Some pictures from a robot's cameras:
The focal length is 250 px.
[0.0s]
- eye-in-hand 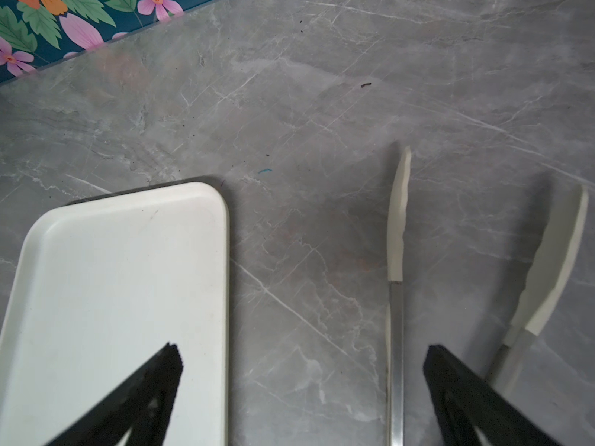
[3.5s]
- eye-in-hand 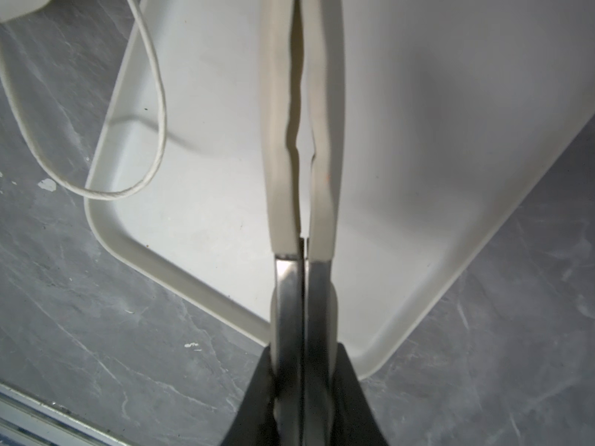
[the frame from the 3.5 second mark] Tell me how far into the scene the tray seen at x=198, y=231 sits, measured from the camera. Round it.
17 centimeters or so.
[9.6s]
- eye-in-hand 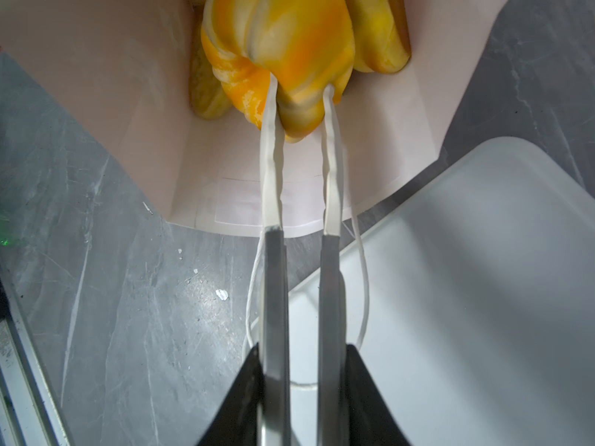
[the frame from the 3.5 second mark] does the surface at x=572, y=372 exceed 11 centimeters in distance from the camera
yep
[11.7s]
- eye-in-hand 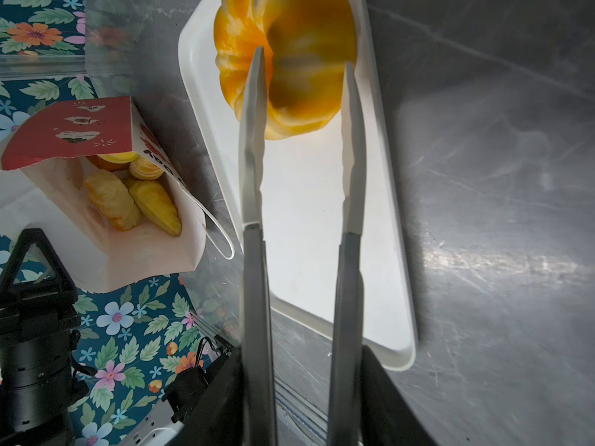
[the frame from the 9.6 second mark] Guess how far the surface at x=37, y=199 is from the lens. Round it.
I'd say 31 centimeters.
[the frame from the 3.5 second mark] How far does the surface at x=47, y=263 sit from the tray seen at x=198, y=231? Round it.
Looks like 13 centimeters.
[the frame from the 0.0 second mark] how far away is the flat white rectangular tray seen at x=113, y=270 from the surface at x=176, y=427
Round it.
The distance is about 14 centimeters.
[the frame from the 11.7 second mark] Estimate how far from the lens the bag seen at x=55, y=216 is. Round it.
About 30 centimeters from the camera.
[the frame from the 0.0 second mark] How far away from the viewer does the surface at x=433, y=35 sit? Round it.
Around 22 centimeters.
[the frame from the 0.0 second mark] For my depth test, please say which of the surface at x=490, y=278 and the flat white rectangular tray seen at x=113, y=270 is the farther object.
The flat white rectangular tray seen at x=113, y=270, by depth.
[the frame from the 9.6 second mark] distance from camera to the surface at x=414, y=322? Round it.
I'd say 21 centimeters.
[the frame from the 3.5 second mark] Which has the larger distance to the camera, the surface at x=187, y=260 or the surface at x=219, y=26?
The surface at x=187, y=260.
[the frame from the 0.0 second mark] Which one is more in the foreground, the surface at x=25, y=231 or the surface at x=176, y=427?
The surface at x=176, y=427 is nearer the lens.
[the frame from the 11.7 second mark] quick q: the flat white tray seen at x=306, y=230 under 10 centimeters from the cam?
nope
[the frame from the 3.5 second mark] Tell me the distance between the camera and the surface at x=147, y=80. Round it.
Roughly 15 centimeters.
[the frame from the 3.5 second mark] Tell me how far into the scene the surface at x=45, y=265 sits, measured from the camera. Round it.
Close to 19 centimeters.
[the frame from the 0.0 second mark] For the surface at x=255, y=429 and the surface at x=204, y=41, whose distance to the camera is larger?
That would be the surface at x=204, y=41.
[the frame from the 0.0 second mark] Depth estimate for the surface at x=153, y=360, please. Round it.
8 centimeters, roughly.
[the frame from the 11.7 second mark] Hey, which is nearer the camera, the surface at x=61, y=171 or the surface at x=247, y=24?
Pretty sure it's the surface at x=247, y=24.
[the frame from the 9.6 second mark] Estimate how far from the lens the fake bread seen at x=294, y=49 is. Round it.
Depth: 12 centimeters.
